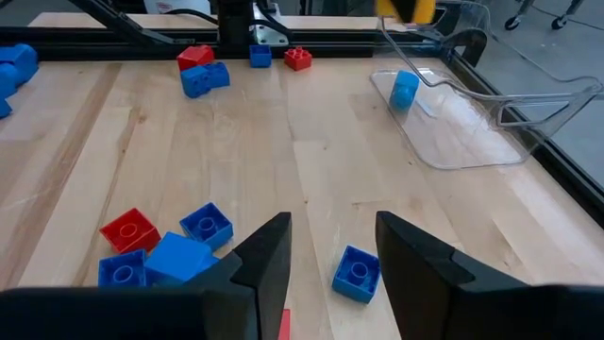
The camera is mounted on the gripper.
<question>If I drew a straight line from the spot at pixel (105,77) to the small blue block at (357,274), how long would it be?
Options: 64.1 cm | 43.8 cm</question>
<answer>43.8 cm</answer>
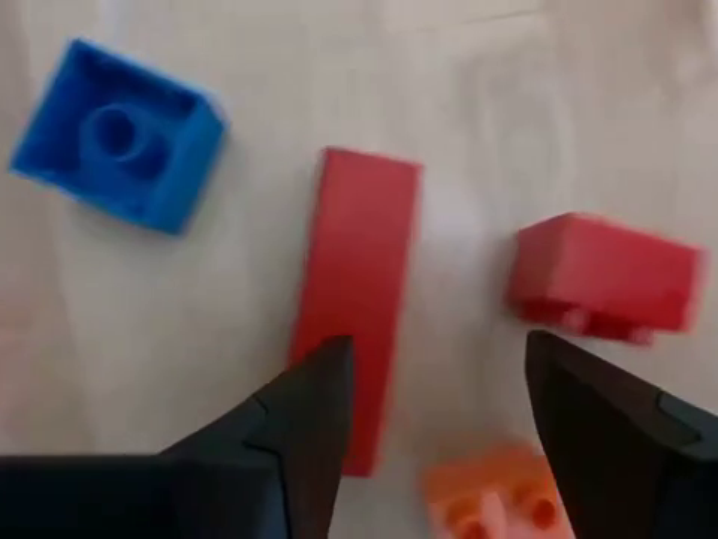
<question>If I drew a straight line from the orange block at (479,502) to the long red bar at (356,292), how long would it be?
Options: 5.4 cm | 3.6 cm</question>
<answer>5.4 cm</answer>
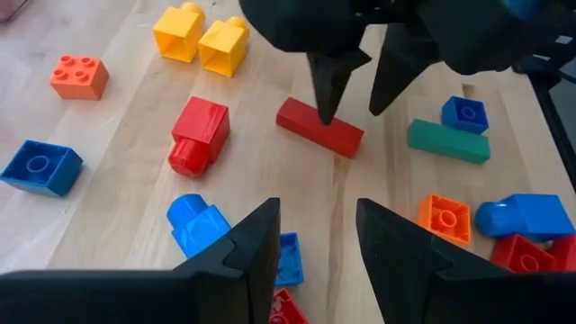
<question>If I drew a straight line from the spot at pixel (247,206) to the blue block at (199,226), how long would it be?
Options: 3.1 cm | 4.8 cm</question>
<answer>4.8 cm</answer>
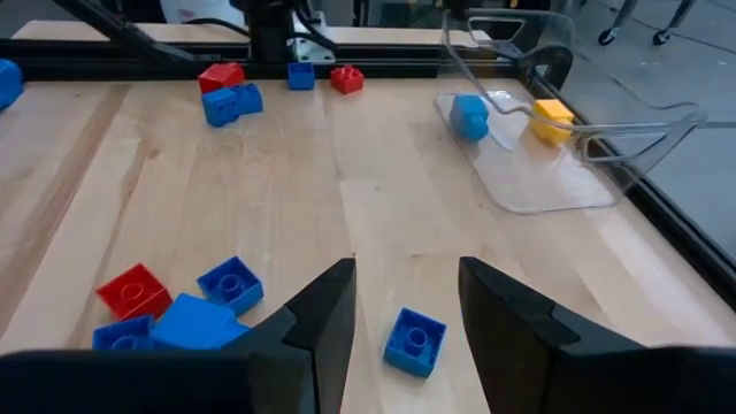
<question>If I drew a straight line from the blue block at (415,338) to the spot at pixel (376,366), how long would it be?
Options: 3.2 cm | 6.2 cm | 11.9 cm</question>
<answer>3.2 cm</answer>
